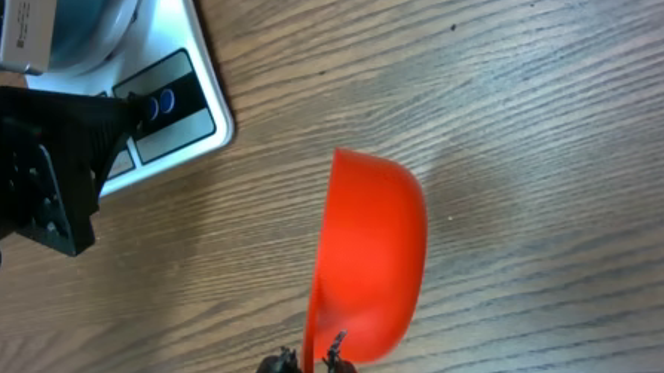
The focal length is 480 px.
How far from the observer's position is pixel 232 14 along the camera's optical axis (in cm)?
30.5

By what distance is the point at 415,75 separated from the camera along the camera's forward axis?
263 millimetres

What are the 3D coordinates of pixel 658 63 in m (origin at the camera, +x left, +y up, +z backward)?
(-0.147, 0.055, -0.220)

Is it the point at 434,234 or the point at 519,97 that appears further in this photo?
the point at 434,234

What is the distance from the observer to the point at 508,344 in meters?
0.254

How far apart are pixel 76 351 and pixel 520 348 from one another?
13.62 inches

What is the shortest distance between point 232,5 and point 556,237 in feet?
0.759

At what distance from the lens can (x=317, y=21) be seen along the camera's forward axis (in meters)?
0.283

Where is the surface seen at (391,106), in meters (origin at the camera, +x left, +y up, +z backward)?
(-0.033, 0.044, -0.270)

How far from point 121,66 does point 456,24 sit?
0.211 meters

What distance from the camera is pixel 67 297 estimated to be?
0.389 m

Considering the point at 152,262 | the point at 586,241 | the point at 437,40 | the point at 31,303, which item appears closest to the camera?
the point at 586,241

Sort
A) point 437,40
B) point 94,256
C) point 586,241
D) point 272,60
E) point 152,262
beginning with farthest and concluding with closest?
point 94,256, point 152,262, point 272,60, point 437,40, point 586,241

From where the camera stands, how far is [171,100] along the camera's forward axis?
305mm

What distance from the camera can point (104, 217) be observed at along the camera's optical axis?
1.194 feet

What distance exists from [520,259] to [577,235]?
0.095 ft

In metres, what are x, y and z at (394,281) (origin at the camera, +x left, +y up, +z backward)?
(-0.015, -0.023, -0.118)

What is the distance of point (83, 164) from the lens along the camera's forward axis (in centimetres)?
23.6

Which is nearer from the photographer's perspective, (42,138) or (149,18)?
(42,138)

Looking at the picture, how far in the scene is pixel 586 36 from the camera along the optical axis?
23.1cm

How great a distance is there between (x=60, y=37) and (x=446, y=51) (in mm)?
217

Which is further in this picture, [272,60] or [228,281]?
[228,281]

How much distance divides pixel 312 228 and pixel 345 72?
94mm
